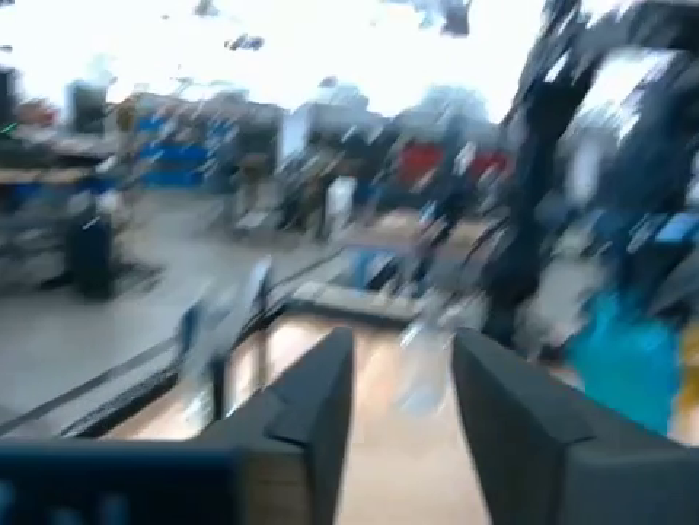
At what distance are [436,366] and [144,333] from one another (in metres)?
2.82

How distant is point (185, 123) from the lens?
15.767 feet

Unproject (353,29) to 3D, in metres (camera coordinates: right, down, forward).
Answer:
(0.039, -2.235, 4.541)

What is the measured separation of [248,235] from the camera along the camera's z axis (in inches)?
203.85

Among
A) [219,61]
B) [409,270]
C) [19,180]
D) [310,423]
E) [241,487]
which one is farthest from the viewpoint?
[219,61]

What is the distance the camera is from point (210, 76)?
4713 millimetres

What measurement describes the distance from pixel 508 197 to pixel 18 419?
2.15 m

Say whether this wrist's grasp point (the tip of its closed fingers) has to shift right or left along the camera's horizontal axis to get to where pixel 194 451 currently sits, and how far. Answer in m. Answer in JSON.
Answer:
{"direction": "left", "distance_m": 0.026}

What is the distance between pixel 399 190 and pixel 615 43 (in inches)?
96.19

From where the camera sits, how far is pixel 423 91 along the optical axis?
4554 mm

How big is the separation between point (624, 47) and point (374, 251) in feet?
5.03

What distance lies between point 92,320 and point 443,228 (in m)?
2.40

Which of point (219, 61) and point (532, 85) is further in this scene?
point (219, 61)

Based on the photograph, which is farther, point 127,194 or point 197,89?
point 197,89

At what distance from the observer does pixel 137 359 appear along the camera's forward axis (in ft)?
8.47

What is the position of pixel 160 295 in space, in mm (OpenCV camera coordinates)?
(-1458, 255, 3707)

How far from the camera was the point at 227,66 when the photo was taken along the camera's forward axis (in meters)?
4.71

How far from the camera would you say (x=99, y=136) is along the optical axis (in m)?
4.21

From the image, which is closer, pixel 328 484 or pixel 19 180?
pixel 328 484

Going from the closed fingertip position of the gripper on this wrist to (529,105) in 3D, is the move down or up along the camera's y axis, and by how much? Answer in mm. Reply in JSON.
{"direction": "up", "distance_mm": 229}

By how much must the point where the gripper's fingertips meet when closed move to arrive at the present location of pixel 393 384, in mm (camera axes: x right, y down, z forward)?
(44, 139, 504)

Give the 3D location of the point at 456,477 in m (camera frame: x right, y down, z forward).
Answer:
(0.083, 0.165, 0.358)

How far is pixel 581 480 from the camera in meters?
0.06

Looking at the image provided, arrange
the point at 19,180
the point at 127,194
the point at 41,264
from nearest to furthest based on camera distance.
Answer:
1. the point at 19,180
2. the point at 41,264
3. the point at 127,194

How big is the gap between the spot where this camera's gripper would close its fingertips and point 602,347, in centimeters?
36.4

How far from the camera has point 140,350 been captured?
269.5cm

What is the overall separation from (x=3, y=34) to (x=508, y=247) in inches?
187.65
